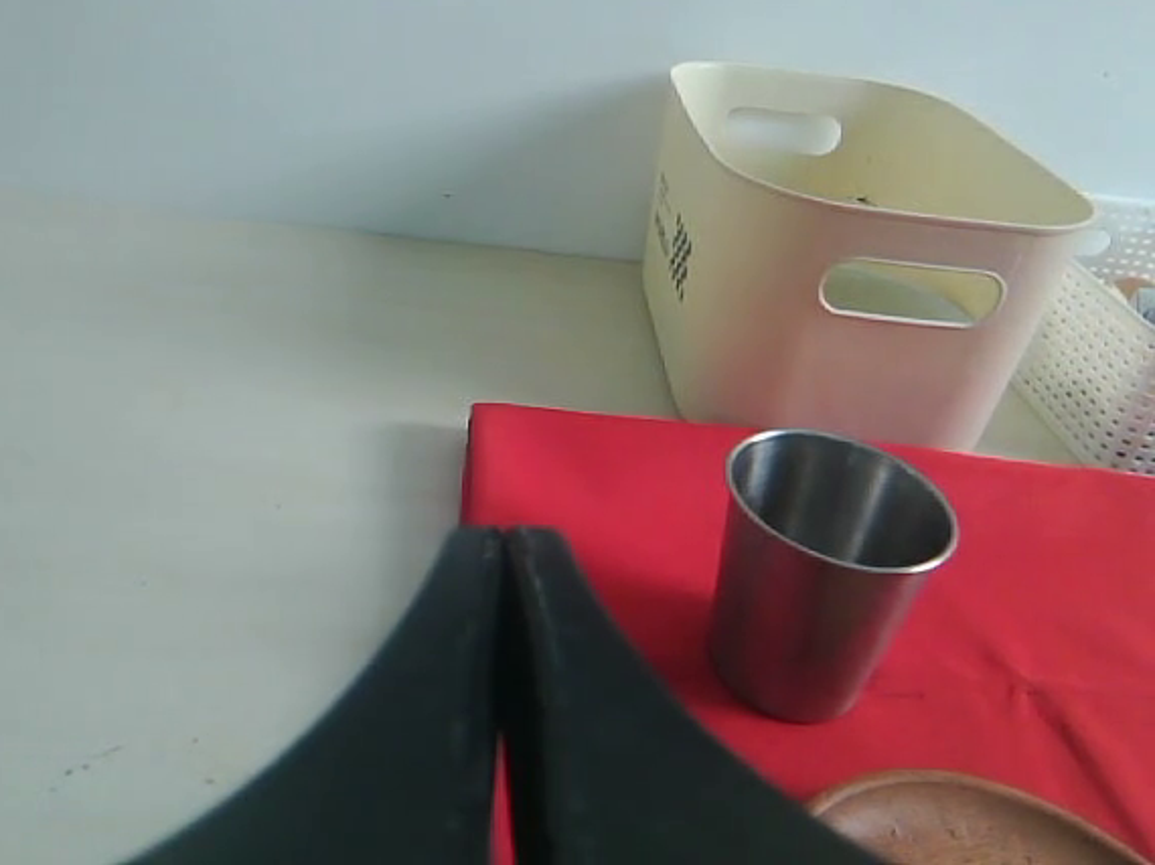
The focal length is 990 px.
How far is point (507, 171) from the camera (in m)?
0.662
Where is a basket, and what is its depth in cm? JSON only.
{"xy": [860, 252], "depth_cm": 43.5}
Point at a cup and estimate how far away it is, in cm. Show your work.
Location: (837, 531)
Opposite edges: (725, 681), (875, 451)
Span in pixels = sqrt((875 - 725)^2 + (681 - 451)^2) = 275 px
True span: about 9.7 cm
Depth = focal length * true span / span in pixels = 990 * 9.7 / 275 = 34.9 cm
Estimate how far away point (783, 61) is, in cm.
62.1
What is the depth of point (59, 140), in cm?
65.7
